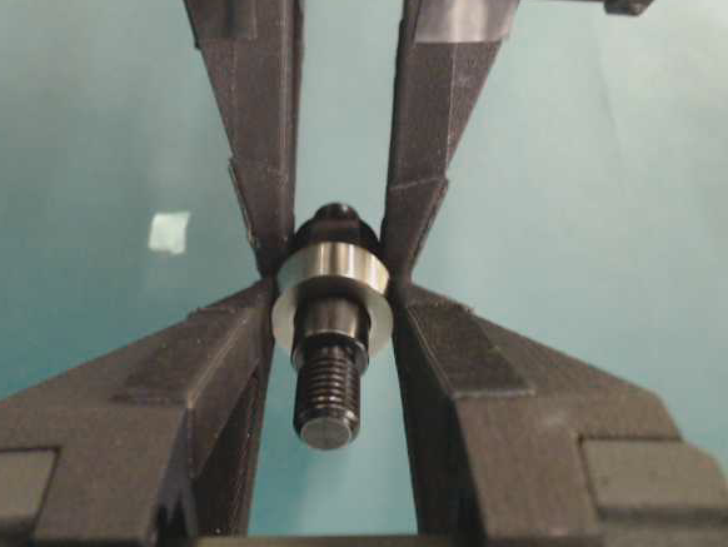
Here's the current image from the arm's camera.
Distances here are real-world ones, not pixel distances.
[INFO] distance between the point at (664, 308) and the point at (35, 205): 189 mm.
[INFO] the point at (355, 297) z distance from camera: 141 mm.
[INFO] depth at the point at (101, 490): 68 mm.
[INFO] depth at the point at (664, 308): 251 mm.
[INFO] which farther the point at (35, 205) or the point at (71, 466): The point at (35, 205).
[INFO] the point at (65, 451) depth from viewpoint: 73 mm.
